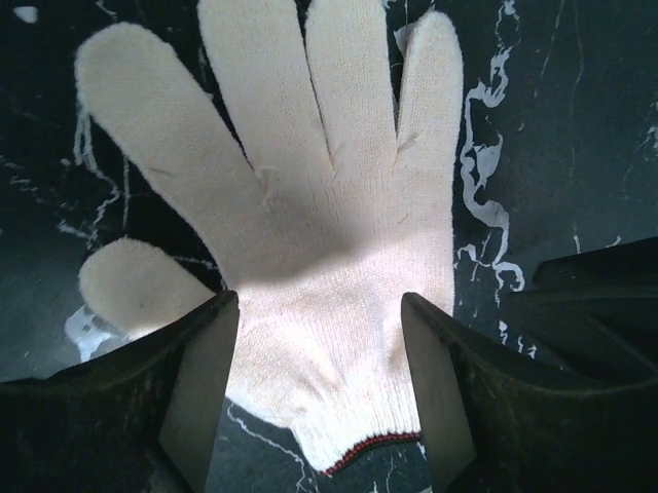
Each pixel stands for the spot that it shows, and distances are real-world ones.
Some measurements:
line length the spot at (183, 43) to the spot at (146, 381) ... 101 mm
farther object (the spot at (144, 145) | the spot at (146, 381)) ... the spot at (144, 145)
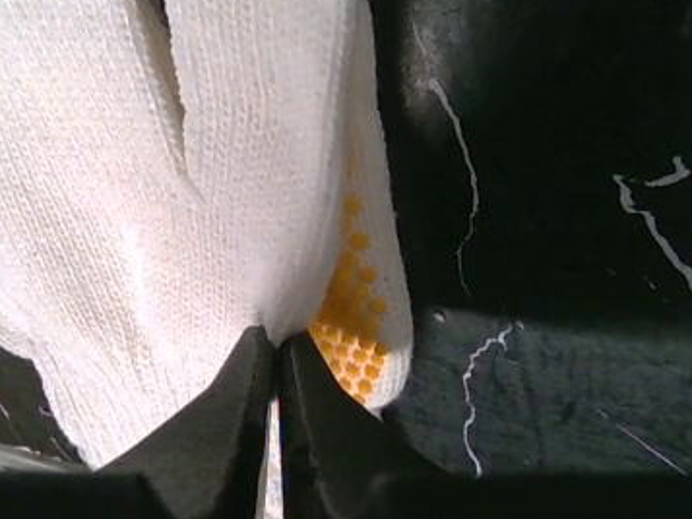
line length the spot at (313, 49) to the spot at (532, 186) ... 42 mm
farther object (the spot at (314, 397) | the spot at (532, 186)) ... the spot at (532, 186)
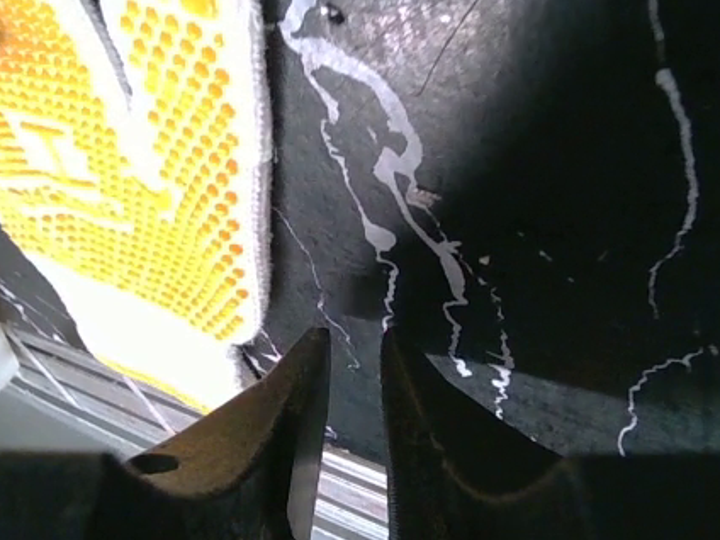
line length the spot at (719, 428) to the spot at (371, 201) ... 75 mm
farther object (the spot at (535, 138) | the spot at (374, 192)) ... the spot at (374, 192)
